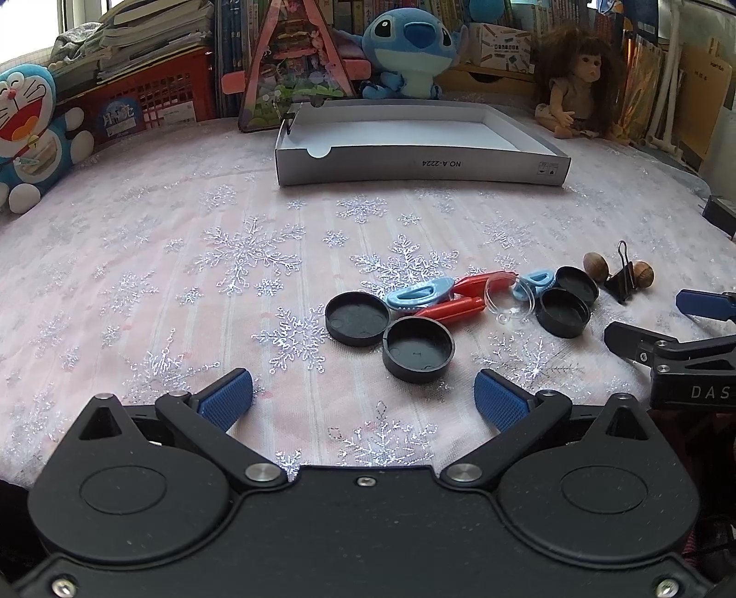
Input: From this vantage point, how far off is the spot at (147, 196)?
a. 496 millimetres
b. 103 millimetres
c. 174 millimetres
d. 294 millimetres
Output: d.
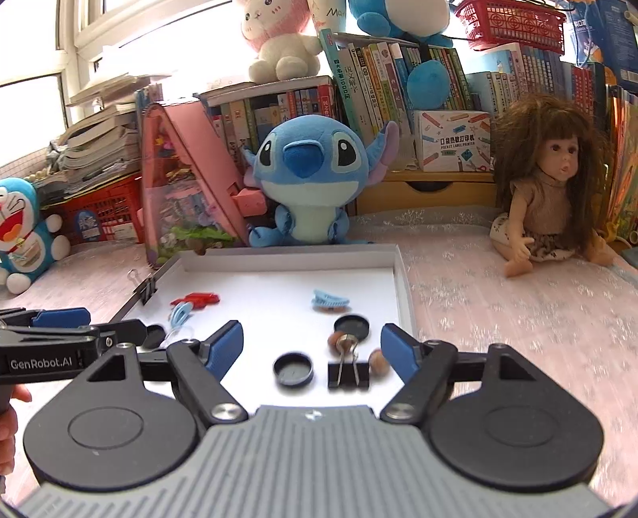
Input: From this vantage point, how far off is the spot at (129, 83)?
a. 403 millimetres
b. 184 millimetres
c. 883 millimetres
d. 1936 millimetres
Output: a.
